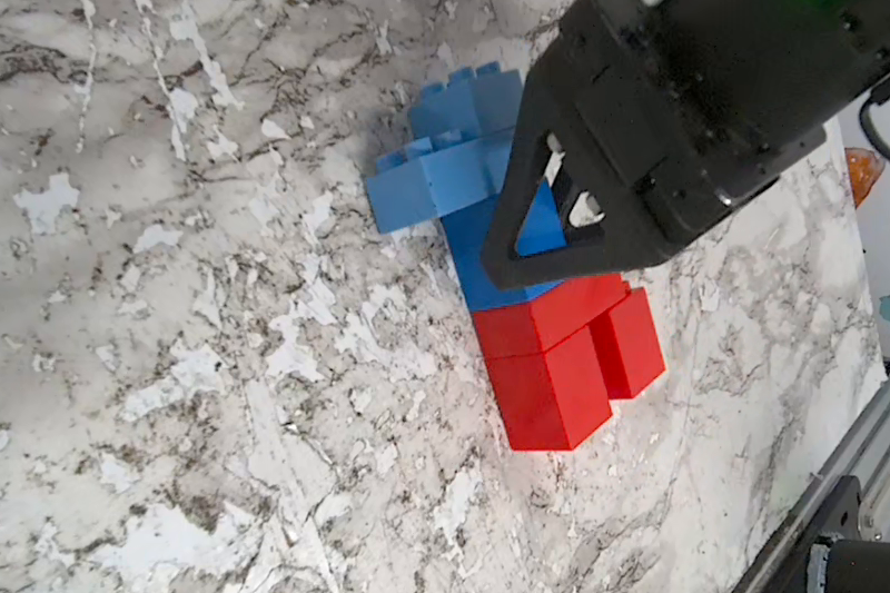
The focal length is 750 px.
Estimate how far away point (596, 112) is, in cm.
20.3
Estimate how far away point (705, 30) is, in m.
0.19
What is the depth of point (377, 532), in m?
0.26
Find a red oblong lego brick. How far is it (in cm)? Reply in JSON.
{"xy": [624, 330], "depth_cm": 30.9}
